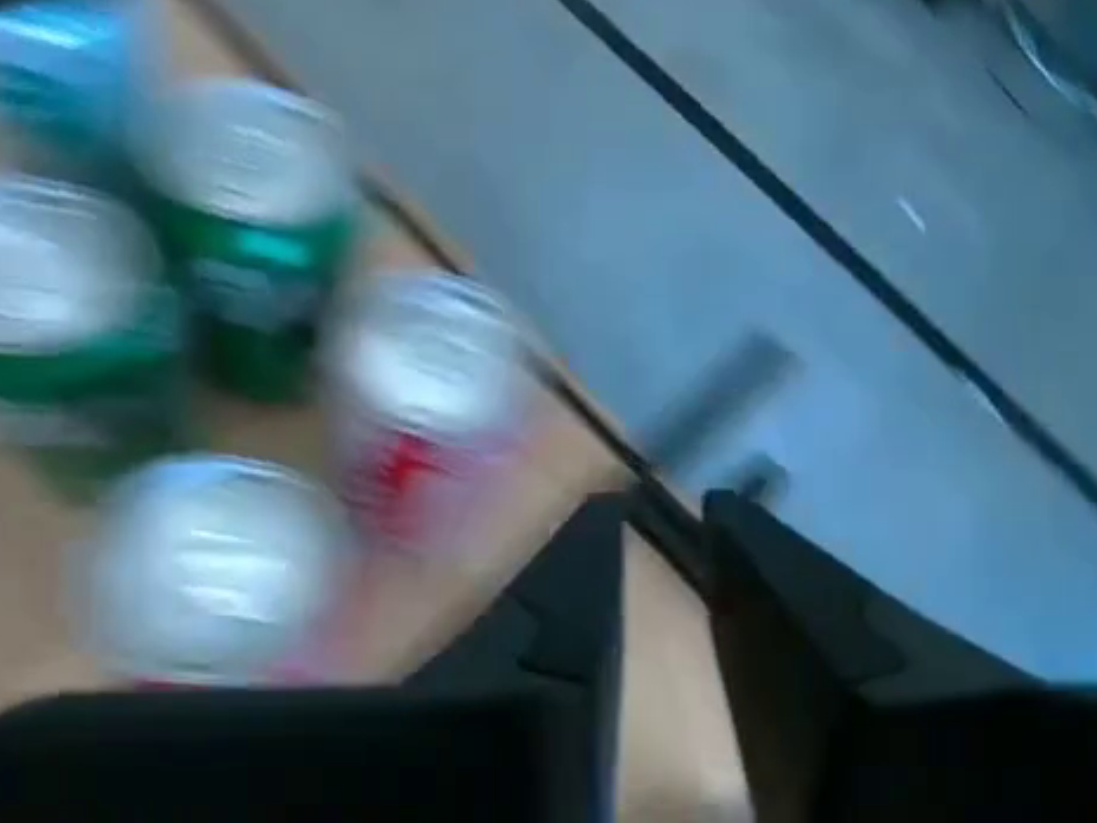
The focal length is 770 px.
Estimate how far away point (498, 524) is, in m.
0.341
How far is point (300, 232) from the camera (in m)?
0.231
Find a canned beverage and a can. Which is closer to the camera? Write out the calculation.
Canned beverage: pixel (34, 314), depth ~ 19.5 cm
Can: pixel (244, 159), depth ~ 23.2 cm
Depths: 19.5 < 23.2
Closer to the camera: canned beverage
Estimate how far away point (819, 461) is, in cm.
147.2
